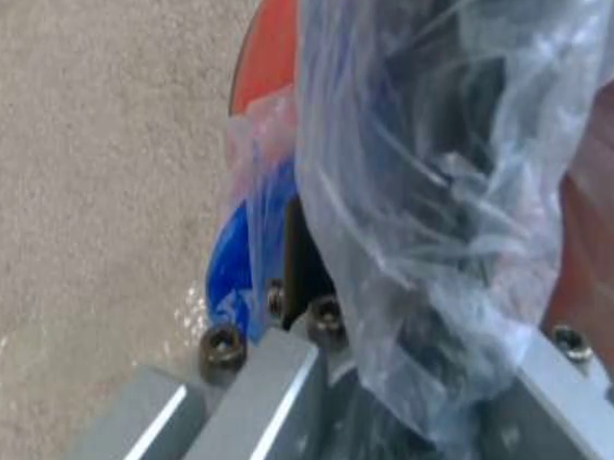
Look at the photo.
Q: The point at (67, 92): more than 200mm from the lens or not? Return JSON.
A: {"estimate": true}
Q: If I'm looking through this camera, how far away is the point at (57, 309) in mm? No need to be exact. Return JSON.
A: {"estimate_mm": 396}
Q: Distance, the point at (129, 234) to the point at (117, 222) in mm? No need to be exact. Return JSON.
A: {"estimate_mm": 11}
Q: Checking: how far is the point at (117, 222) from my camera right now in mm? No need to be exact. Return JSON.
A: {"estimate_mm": 409}
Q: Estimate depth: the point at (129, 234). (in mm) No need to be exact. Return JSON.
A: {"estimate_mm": 413}
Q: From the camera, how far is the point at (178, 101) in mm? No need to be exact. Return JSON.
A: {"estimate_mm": 421}
